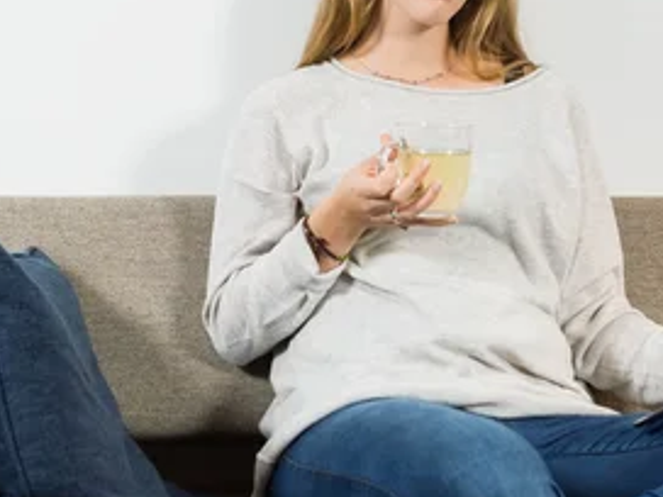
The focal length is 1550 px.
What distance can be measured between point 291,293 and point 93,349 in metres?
0.39

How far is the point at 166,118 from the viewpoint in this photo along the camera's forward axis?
2392mm

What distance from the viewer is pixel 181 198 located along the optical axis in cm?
223

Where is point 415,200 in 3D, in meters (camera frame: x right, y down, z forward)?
(0.09, -0.05, 1.73)

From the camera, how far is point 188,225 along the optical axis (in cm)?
222

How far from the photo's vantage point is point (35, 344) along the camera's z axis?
1696 millimetres

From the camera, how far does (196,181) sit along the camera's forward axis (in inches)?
94.6

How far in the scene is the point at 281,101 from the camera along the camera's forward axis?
2.08 metres

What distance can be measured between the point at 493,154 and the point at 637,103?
0.53 m

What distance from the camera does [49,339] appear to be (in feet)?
5.60

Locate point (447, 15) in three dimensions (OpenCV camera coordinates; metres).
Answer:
(0.16, -0.32, 2.10)

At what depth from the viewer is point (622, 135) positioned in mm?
2496

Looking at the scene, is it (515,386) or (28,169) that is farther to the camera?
(28,169)

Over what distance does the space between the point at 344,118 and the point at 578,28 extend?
1.95 ft

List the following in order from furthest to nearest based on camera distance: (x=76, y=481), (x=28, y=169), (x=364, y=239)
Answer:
(x=28, y=169)
(x=364, y=239)
(x=76, y=481)

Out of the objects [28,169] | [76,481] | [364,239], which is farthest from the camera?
[28,169]

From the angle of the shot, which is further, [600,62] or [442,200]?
[600,62]

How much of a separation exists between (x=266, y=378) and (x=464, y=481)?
27.3 inches

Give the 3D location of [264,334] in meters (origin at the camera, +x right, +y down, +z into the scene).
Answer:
(-0.09, 0.11, 1.97)

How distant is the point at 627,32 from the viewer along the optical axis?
98.3 inches

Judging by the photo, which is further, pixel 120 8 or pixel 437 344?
pixel 120 8

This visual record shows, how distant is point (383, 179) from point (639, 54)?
926 millimetres

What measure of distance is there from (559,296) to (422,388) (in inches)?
12.7
